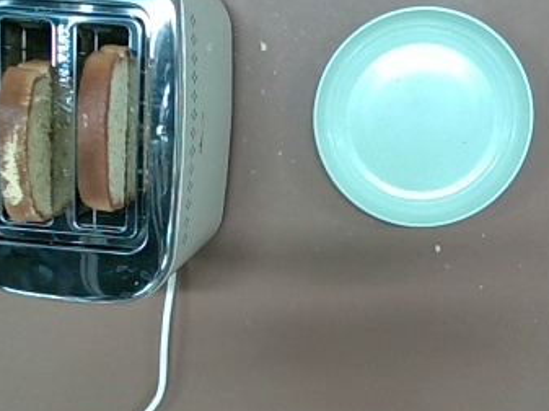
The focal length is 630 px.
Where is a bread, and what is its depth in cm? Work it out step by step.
Location: (108, 88)
Opposite edges: (105, 209), (108, 46)
Size in the image = sqrt((108 - 105)**2 + (209 - 46)**2) = 163 px
Physical size ~ 10.3 cm
Depth = focal length * physical size / size in the image = 630 * 10.3 / 163 = 39.8 cm
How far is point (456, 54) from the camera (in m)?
0.578
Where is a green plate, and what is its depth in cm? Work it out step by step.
Location: (424, 108)
Opposite edges: (423, 7), (423, 225)
Size in the image = 225 - 7 = 218 px
Physical size ~ 19.8 cm
Depth = focal length * physical size / size in the image = 630 * 19.8 / 218 = 57.2 cm
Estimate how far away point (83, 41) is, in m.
0.423
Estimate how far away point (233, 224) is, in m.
0.619
